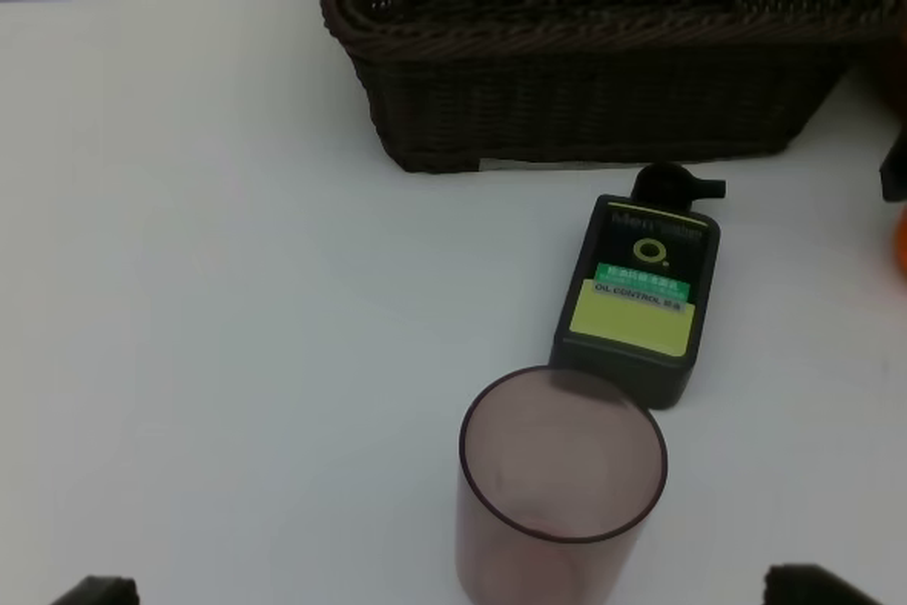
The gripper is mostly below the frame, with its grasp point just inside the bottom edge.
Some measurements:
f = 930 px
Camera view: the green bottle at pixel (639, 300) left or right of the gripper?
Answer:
The green bottle at pixel (639, 300)? right.
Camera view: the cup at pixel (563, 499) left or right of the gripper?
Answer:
The cup at pixel (563, 499)? right.
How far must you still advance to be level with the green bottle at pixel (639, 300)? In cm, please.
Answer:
Around 30.9 centimetres to go.
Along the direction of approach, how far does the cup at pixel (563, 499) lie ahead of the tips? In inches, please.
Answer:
Approximately 9.0 inches.
